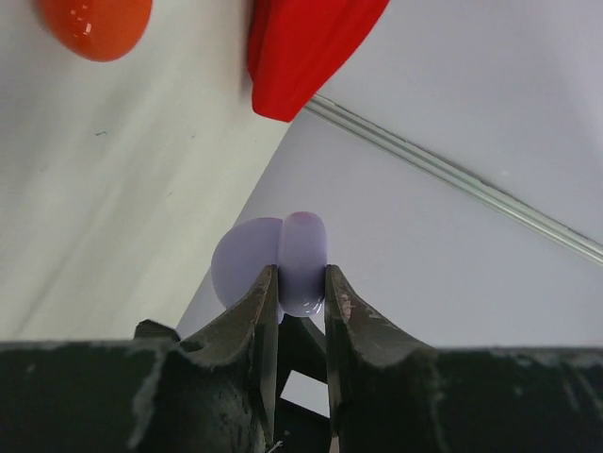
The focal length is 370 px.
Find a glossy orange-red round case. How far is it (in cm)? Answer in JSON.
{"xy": [94, 24], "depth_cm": 13.7}
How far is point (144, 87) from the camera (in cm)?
21.9
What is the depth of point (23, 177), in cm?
16.6
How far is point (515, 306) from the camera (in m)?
0.797
